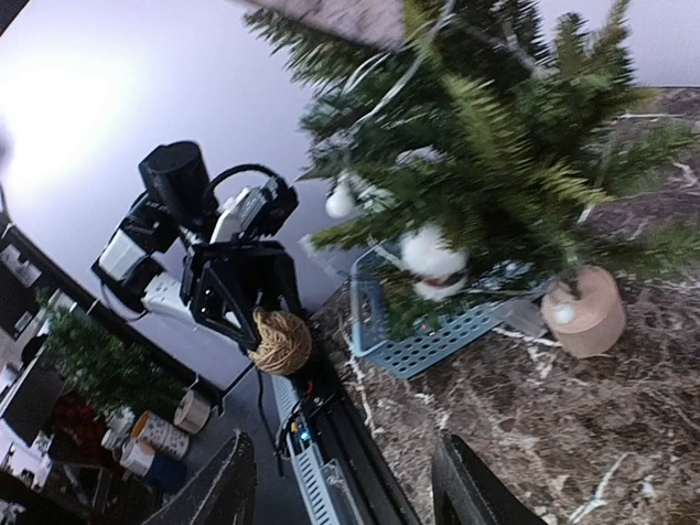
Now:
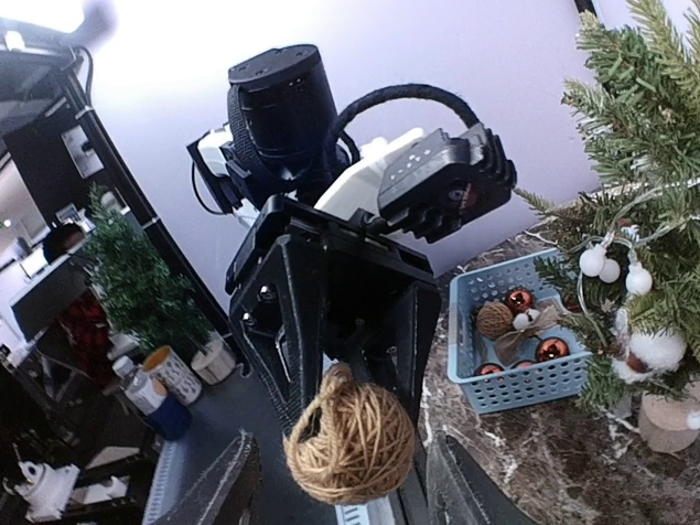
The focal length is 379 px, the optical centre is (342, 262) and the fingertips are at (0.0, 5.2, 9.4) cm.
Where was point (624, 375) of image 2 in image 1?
[428, 294]
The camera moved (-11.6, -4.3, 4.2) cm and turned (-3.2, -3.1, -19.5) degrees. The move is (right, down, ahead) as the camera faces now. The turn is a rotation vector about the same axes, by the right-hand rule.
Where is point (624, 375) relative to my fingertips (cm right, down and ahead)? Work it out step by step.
In image 1: (428, 294)
Lens distortion: too large to triangulate
Depth ≈ 17.8 cm
Right of the camera ≈ 17.1 cm
Down from the camera ≈ 6.8 cm
Offset = (right, down, depth) - fingertips = (17.1, 6.8, 17.8) - (0.0, 5.2, 9.4) = (17.1, 1.6, 8.4) cm
If I closed now, would that point be between the fingertips? no
